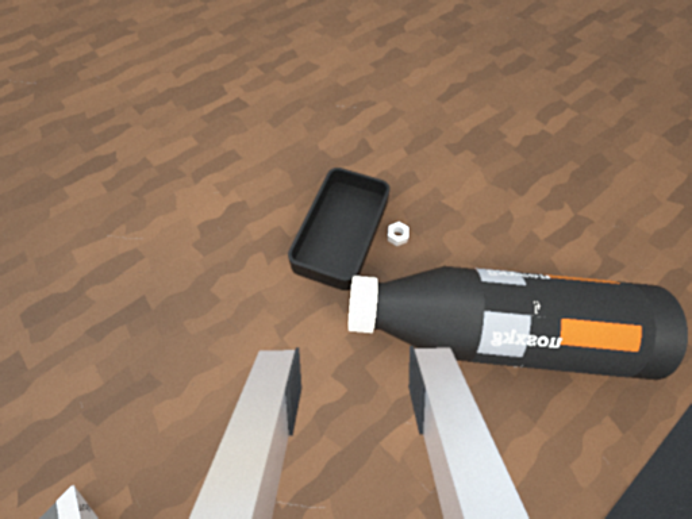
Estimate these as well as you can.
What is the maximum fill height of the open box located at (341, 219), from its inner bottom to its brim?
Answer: Approximately 0.5 inches.
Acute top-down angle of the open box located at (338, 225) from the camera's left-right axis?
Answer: Approximately 70 deg.
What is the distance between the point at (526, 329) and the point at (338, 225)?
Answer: Approximately 5.3 inches.
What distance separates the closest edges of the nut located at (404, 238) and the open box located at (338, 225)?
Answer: Approximately 0.3 inches.
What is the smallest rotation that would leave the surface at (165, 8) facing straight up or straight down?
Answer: Approximately 0 deg.
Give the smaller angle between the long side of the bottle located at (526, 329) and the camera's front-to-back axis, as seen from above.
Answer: Approximately 86 deg.
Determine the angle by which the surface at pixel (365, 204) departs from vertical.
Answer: Approximately 90 deg.
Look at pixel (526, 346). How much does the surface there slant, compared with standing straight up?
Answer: Approximately 37 deg.
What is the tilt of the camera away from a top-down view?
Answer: Approximately 28 deg.
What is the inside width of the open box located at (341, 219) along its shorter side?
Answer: Approximately 1.6 inches.
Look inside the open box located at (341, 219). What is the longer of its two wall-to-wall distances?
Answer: Approximately 3.0 inches.
